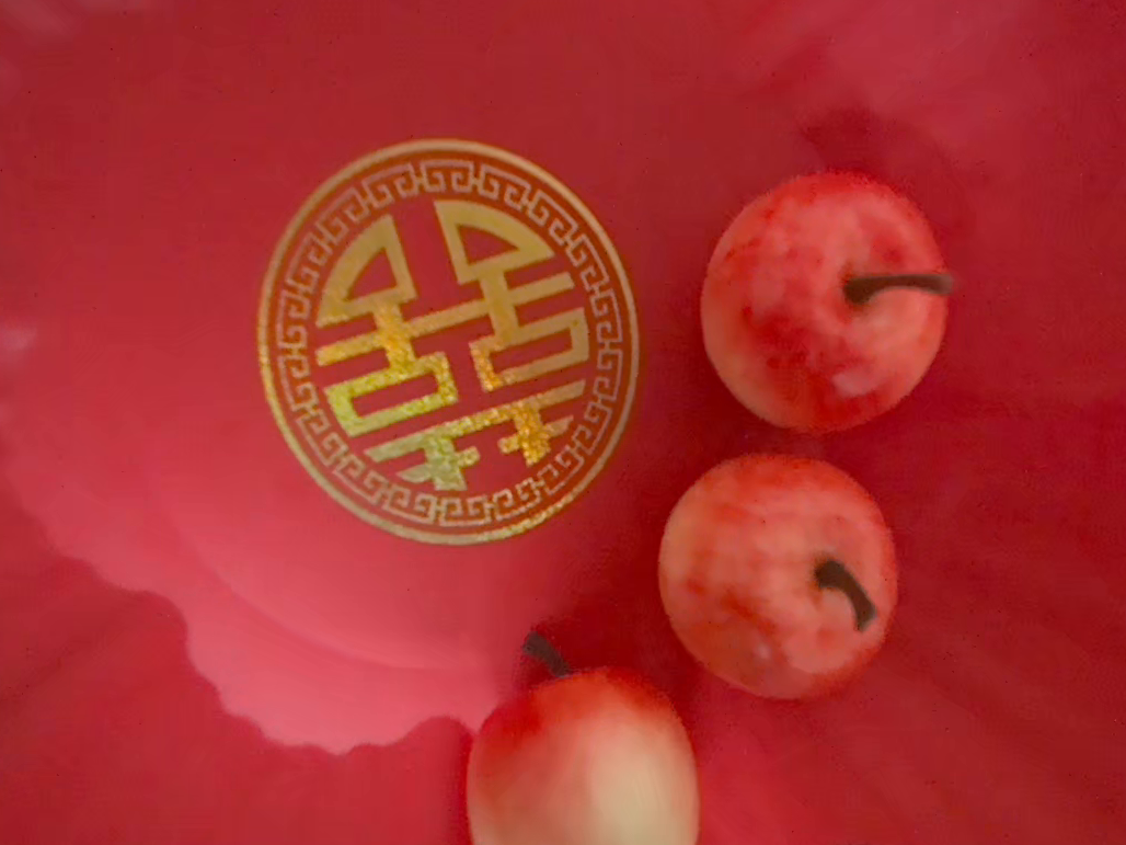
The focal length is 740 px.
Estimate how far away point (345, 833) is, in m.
0.117
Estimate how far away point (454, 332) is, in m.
0.119
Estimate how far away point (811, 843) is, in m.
0.116
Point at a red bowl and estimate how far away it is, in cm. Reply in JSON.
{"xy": [68, 584], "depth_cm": 11.2}
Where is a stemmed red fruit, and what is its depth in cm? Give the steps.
Location: (827, 287)
Edge pixels: (710, 359), (937, 246)
Size in pixels = √((937 - 710)² + (359 - 246)²) = 254 px
Physical size ≈ 3.4 cm
Distance from the camera = focal length · physical size / size in pixels = 740 · 3.4 / 254 = 9.9 cm
